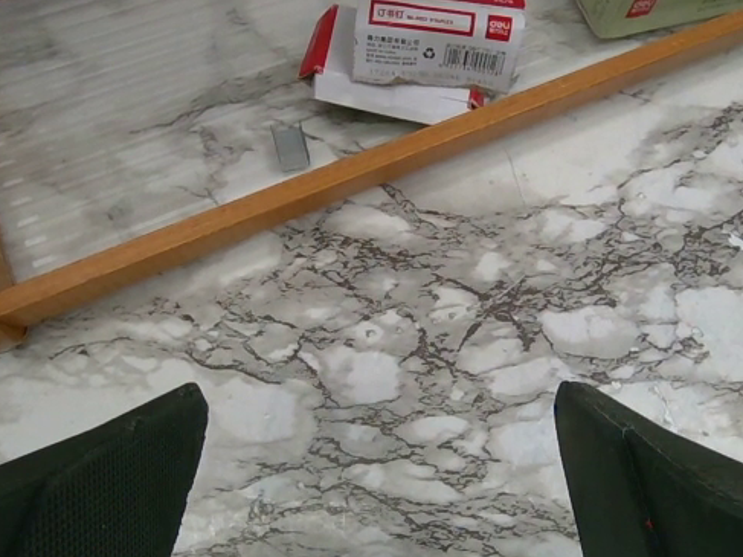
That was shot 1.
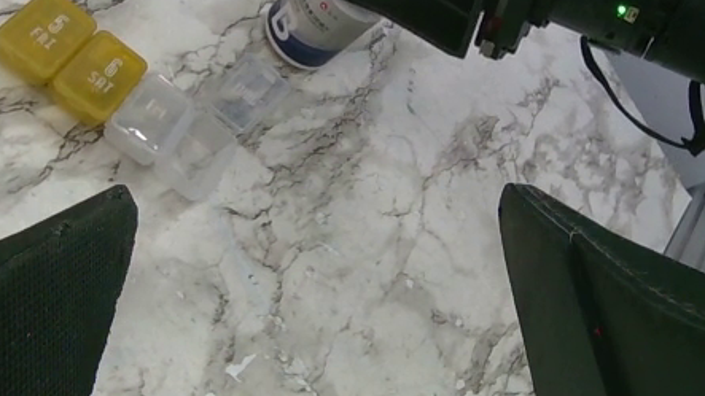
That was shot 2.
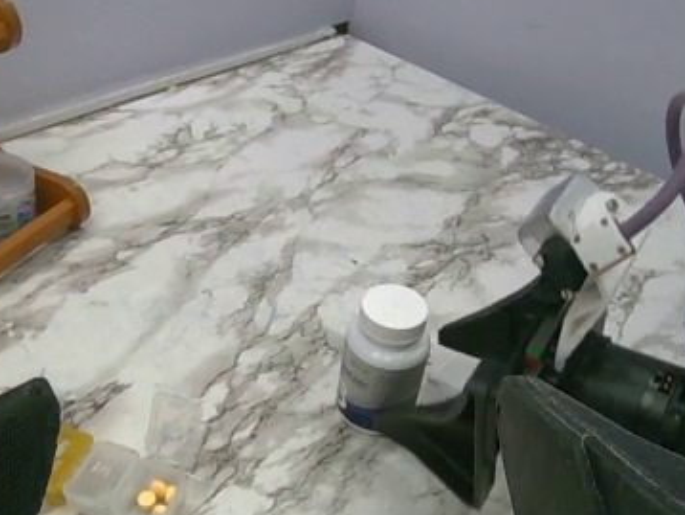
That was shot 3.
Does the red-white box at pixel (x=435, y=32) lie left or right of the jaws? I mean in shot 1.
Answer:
right
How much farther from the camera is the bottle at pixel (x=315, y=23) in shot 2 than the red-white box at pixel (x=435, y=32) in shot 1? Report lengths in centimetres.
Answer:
12.3 cm
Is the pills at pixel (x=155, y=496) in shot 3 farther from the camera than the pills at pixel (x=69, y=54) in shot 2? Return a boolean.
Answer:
true
